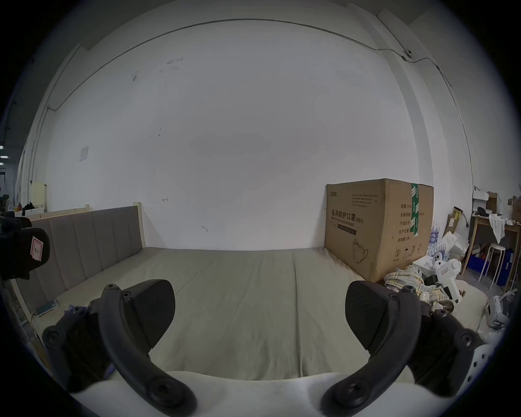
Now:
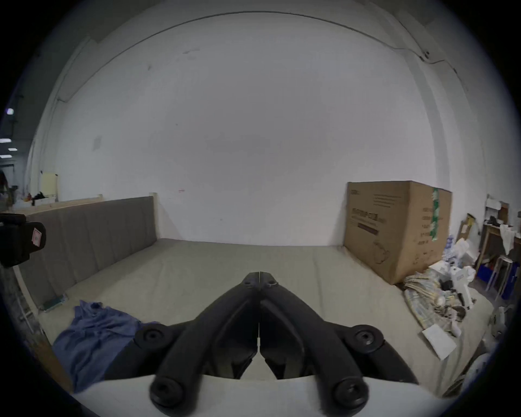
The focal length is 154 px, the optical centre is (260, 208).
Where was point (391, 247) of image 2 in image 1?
[370, 245]
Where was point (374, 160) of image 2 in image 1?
[353, 161]
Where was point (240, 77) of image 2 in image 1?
[219, 86]
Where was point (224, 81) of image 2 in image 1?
[203, 91]
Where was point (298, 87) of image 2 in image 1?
[275, 94]
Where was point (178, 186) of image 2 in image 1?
[161, 195]
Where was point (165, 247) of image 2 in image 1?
[149, 255]
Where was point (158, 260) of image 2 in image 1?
[143, 267]
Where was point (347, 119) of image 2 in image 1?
[324, 122]
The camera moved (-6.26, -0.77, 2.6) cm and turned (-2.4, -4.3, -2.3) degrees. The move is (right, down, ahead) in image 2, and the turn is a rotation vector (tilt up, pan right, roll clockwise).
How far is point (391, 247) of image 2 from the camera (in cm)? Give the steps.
Match in image 1: (370, 245)
Lens distortion: too large to triangulate
Depth ≈ 55.9 cm
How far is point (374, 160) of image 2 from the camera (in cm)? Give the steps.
Match in image 1: (353, 161)
Lens distortion: too large to triangulate
Depth ≈ 98.8 cm
